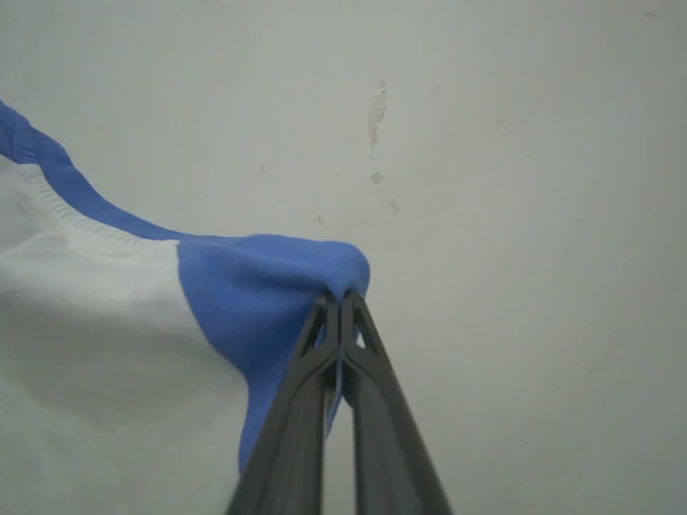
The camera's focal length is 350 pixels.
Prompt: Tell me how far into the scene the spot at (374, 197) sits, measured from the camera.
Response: 45.7 cm

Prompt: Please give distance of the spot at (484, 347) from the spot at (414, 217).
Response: 17.6 cm

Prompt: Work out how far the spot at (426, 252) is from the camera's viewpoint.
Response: 43.5 cm

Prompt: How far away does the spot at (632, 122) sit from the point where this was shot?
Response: 36.4 cm

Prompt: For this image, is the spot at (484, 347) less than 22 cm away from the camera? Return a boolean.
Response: false

